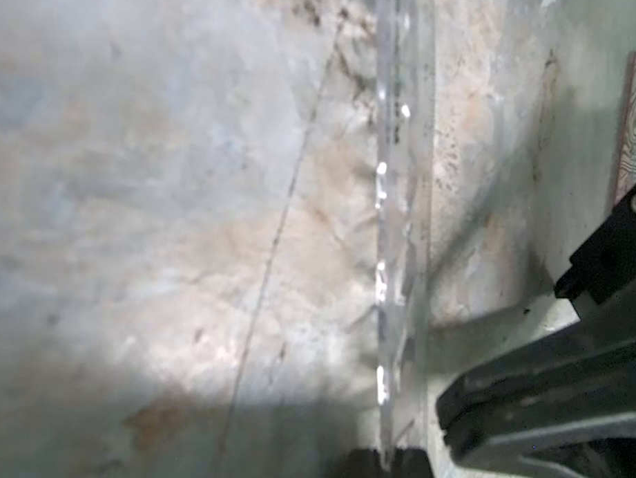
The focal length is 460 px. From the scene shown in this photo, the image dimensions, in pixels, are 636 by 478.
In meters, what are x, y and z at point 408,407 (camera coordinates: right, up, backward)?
(0.022, -0.037, -0.109)

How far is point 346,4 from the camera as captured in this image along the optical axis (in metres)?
0.076

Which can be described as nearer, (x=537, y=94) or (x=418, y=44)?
(x=418, y=44)

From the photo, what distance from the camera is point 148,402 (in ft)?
0.216

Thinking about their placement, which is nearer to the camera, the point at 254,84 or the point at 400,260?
the point at 254,84

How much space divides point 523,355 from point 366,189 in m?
0.049

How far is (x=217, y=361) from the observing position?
0.072m

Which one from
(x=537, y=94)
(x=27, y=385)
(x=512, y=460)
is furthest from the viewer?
(x=537, y=94)

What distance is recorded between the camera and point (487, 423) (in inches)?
3.63

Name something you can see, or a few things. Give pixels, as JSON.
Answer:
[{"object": "clear straight ruler", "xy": [402, 145]}]

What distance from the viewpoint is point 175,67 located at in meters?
0.059

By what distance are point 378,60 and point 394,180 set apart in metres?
0.022

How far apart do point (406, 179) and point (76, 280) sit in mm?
61

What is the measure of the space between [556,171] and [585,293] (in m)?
0.044

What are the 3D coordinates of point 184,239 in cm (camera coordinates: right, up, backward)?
(-1.7, 0.0, -6.5)

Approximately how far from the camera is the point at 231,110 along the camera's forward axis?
0.215 feet

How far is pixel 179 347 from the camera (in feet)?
0.221

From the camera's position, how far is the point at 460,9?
9.8 cm
